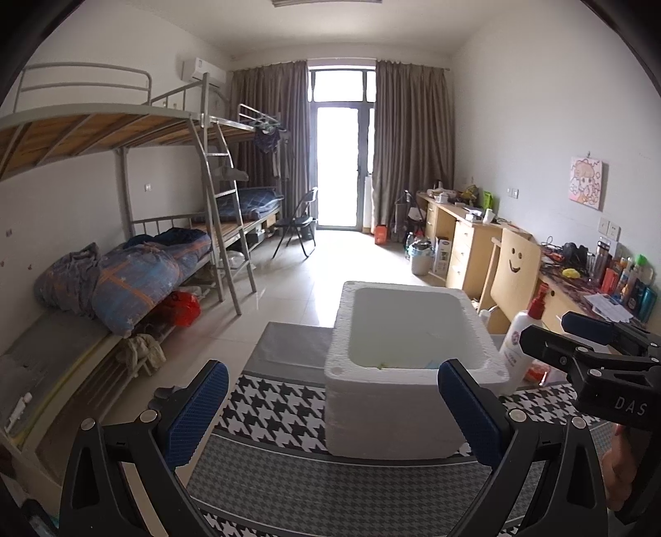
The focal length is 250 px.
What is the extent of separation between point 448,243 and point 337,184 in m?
2.028

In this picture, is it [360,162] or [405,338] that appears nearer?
[405,338]

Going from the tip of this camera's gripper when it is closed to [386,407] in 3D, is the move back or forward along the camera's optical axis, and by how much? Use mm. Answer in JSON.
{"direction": "forward", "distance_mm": 79}

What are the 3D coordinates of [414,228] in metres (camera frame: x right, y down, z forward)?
(1.025, -0.748, 3.048)

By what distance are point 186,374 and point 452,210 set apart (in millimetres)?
2470

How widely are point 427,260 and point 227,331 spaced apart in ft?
6.530

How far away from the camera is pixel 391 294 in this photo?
1.108ft

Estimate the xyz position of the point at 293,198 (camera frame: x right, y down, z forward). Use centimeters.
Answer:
(-58.4, -130.2, 354.3)

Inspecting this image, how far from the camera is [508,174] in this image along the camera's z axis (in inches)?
70.27

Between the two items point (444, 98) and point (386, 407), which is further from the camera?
point (444, 98)

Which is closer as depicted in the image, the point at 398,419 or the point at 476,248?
the point at 398,419

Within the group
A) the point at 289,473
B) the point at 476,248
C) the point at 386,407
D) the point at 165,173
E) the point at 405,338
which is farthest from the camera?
the point at 165,173

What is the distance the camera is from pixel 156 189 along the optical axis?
2084 mm

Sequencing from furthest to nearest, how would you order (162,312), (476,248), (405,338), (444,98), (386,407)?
(444,98), (476,248), (162,312), (405,338), (386,407)

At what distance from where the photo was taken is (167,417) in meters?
0.062

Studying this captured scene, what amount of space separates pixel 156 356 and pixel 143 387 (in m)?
0.224

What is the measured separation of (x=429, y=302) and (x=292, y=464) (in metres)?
0.284

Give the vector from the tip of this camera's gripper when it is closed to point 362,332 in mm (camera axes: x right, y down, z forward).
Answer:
(43, 28, 226)

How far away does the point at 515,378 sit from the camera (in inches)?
12.52

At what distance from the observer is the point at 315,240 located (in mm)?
3468

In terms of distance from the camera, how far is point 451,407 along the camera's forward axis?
0.091m

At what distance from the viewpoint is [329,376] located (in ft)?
0.667

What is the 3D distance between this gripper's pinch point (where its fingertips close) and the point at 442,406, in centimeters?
14.6

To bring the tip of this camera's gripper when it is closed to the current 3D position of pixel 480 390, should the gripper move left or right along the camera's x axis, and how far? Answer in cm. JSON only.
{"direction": "right", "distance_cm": 5.6}

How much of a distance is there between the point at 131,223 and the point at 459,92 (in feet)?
14.060

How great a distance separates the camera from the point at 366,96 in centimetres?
295.4

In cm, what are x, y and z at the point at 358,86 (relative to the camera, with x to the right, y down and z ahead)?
(38.4, -299.9, 290.7)
